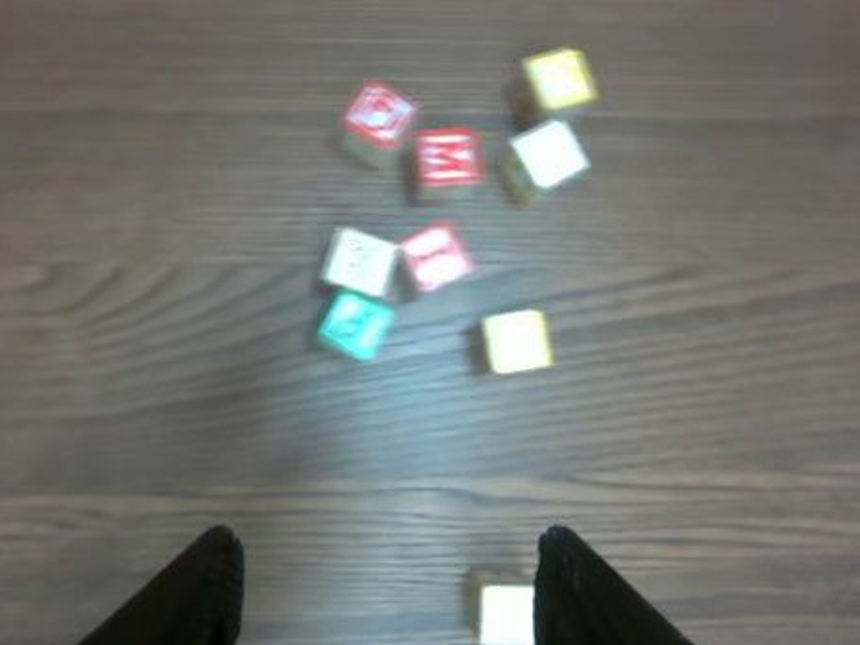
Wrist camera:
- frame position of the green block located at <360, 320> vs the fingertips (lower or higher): Higher.
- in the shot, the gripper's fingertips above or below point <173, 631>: Above.
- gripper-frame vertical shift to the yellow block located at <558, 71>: Up 5.7 cm.
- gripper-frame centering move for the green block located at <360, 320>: Left 1.0 cm, down 5.7 cm.
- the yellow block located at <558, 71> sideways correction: Right 9.8 cm.
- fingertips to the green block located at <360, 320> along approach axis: 21.8 cm.
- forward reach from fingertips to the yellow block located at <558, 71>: 30.0 cm.
